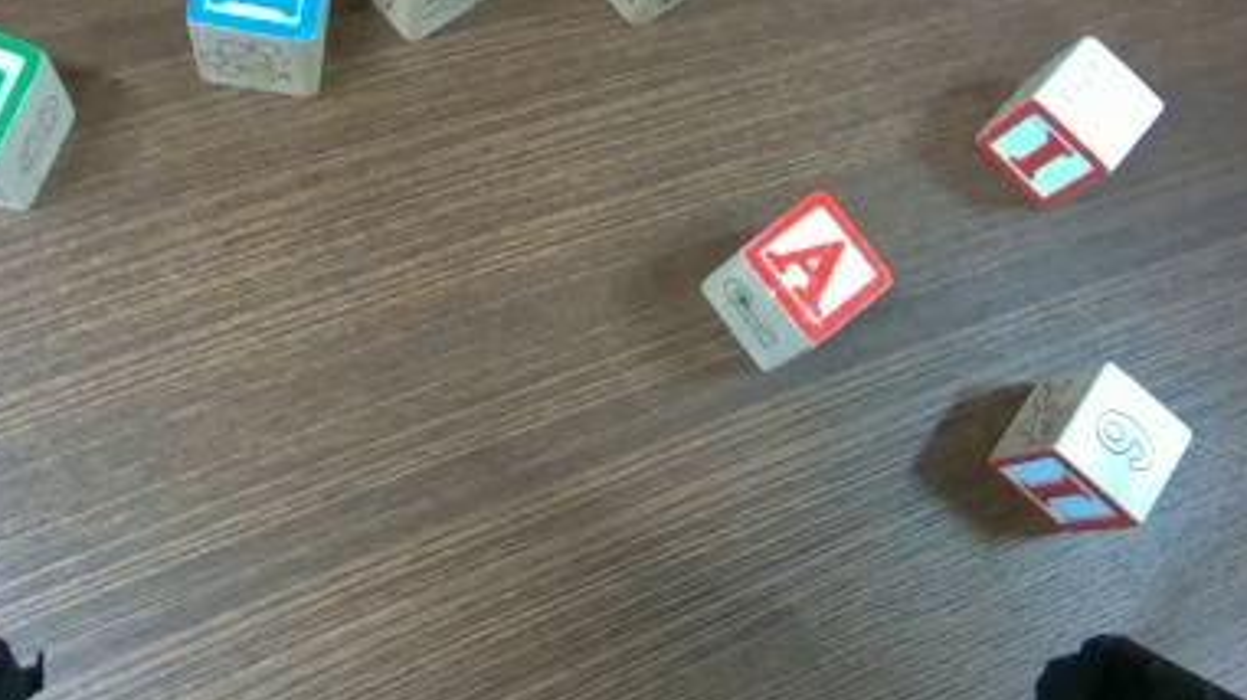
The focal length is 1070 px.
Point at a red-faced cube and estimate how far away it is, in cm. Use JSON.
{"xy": [803, 276], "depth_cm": 25.4}
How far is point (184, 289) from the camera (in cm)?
25.4
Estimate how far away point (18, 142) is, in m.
0.234
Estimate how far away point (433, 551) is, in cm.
25.0
